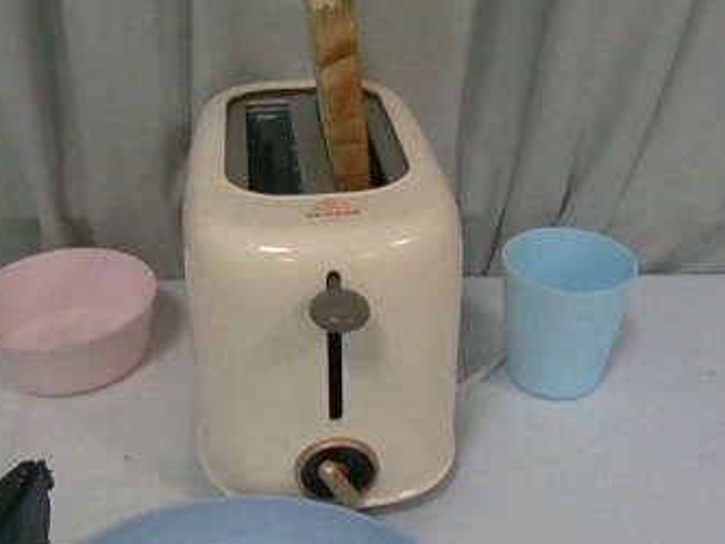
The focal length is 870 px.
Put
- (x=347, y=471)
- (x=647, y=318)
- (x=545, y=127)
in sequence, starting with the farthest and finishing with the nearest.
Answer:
(x=647, y=318) → (x=545, y=127) → (x=347, y=471)

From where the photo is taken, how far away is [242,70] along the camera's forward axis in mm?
531

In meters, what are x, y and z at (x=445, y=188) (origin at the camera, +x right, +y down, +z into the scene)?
(0.037, -0.039, 0.405)

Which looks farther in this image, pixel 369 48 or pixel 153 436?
pixel 369 48

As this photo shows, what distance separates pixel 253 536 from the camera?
1.329 ft

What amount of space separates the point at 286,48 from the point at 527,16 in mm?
147

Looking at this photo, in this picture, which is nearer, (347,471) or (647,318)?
(347,471)

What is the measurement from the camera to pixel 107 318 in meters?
0.577

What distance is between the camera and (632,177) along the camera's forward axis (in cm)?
59.0

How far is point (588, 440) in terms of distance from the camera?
19.41 inches

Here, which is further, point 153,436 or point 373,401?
point 153,436

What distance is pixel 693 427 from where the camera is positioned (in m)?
0.505

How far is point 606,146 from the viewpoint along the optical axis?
0.568m

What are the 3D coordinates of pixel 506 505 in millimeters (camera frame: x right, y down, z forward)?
(72, 119, 448)

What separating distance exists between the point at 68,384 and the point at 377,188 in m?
0.226

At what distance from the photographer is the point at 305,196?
1.279 feet

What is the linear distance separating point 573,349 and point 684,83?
187mm

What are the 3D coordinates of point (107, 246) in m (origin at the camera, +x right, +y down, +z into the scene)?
(-0.179, -0.018, 0.597)

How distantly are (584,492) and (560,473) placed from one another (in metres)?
0.017

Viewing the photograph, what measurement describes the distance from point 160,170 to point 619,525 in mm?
345

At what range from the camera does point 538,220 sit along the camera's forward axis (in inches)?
23.69

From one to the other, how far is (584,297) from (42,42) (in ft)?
1.155

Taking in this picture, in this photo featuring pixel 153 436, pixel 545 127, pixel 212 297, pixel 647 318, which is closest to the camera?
pixel 212 297
